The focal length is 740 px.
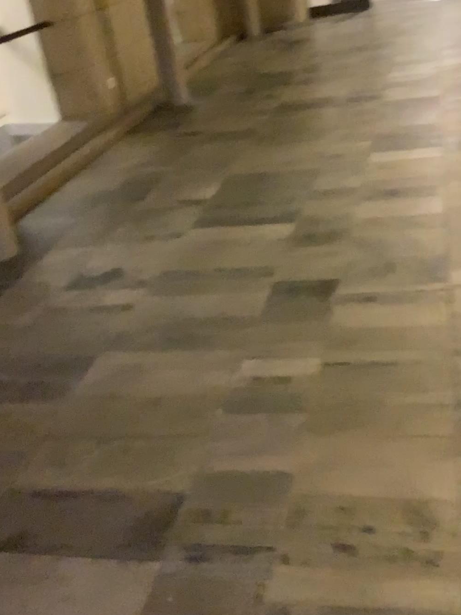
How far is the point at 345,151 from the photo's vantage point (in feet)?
15.6

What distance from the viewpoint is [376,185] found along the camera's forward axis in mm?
4128

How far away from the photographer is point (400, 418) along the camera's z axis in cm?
232

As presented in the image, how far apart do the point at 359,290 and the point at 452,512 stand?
1283 mm

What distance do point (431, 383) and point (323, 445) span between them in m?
0.45

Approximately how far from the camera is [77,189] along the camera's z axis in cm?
496

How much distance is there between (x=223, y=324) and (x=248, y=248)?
72 cm

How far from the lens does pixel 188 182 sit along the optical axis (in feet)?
15.4

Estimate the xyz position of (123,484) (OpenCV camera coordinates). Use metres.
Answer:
(-0.32, 0.53, 2.29)

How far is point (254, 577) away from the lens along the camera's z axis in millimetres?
1889

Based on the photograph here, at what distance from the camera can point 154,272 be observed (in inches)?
141

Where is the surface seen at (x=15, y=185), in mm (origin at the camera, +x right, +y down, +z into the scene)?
(-1413, -801, 4892)

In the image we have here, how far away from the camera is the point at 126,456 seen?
2399mm

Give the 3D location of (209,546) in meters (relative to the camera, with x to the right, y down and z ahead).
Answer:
(-0.05, 0.62, 2.01)

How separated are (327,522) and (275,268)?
5.17 feet

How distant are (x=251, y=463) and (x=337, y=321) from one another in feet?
2.72

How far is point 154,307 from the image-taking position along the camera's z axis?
3258mm
